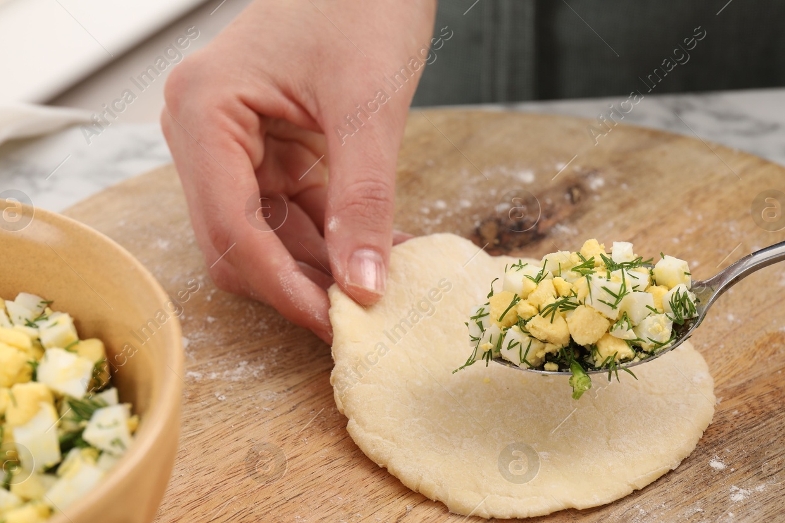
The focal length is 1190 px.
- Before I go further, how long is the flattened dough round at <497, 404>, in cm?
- 10.3 cm, roughly.
